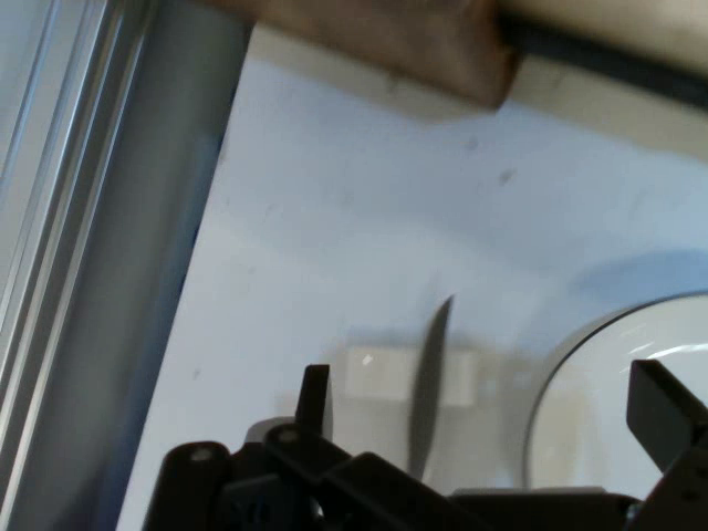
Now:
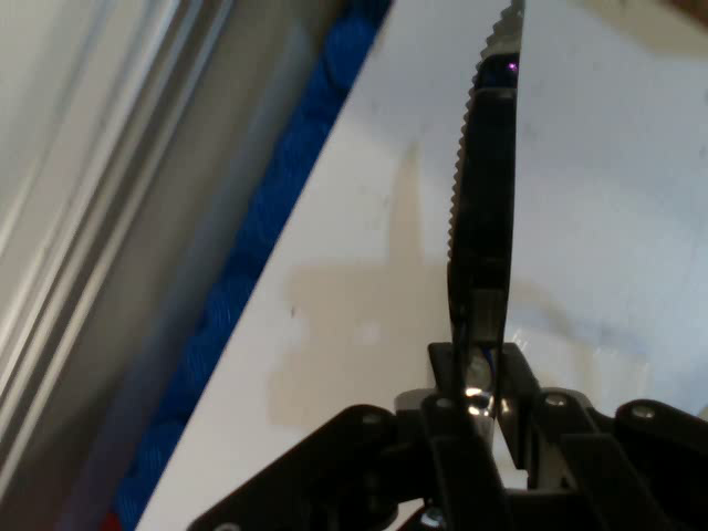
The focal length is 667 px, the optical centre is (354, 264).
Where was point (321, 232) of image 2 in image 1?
[204, 309]
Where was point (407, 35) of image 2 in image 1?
[242, 137]
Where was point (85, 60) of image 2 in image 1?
out of view
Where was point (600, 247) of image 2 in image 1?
[418, 275]
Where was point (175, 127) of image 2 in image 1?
[83, 245]
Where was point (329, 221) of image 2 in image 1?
[208, 298]
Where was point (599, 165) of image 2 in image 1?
[404, 211]
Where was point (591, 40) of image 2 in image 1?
[378, 115]
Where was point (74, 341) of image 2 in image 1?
[27, 447]
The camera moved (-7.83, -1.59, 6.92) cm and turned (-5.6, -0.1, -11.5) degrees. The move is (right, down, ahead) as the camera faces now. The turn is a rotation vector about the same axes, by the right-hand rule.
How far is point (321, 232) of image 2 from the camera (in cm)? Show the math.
In image 1: (204, 309)
Lens distortion: small
With the camera's turn undone = (204, 309) rotated by (5.6, 0.1, 11.5) degrees = (206, 213)
Parallax in x = 206 − 321 = -115 px
Pixels from centre = 206 − 354 = -148 px
Depth = (focal length × move right − pixels from centre × move ahead) ÷ parallax = (667 × (-7.83) − (-148) × 6.92) ÷ (-115) = (-5222.61 − (-1024.16)) ÷ (-115) = -4198.45 ÷ (-115) = 36.5 cm
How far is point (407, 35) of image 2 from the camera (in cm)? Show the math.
In image 1: (242, 137)
Lens distortion: small
With the camera's turn undone = (242, 137) rotated by (5.6, 0.1, 11.5) degrees = (275, 48)
Parallax in x = 275 − 407 = -132 px
Pixels from centre = 275 − 354 = -79 px
Depth = (focal length × move right − pixels from centre × move ahead) ÷ parallax = (667 × (-7.83) − (-79) × 6.92) ÷ (-132) = (-5222.61 − (-546.68)) ÷ (-132) = -4675.93 ÷ (-132) = 35.4 cm
